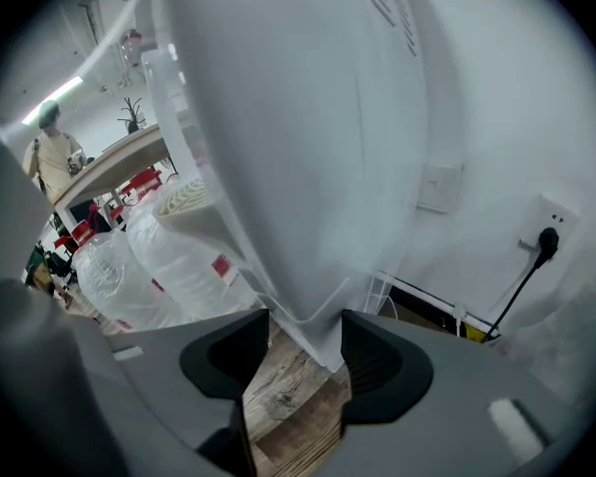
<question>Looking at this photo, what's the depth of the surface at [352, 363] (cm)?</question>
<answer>Around 7.1 cm</answer>
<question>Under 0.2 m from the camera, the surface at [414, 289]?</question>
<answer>No</answer>
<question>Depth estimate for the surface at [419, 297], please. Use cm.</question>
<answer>Around 31.5 cm</answer>
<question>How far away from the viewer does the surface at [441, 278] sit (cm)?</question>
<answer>Around 25.4 cm</answer>
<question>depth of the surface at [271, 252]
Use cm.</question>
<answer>Around 5.3 cm</answer>
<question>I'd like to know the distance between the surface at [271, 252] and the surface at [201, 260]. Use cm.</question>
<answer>Around 37.7 cm</answer>
